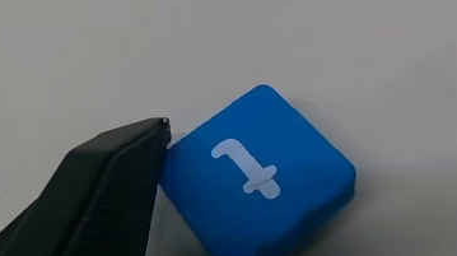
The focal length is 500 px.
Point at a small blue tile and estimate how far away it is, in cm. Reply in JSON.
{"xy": [255, 180], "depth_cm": 9.5}
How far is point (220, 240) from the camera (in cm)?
8.9
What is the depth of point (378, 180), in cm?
10.7
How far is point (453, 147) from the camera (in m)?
0.109
